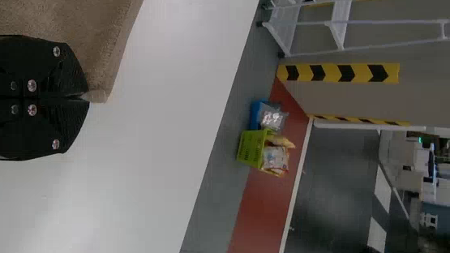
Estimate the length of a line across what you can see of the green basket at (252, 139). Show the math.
Actual span ≈ 22.0 cm
Edge pixels: (247, 163), (258, 129)
Span in the image = √((258 - 247)² + (163 - 129)²) = 36 px
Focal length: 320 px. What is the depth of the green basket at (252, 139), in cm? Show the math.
Distance from the camera = focal length · actual span / span in the image = 320 · 22.0 / 36 = 195.6 cm
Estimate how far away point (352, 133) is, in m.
4.252
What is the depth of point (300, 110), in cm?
283.5
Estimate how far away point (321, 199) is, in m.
3.414
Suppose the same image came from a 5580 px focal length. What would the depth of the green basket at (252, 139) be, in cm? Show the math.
Distance from the camera = focal length · actual span / span in the image = 5580 · 22.0 / 36 = 3410.0 cm
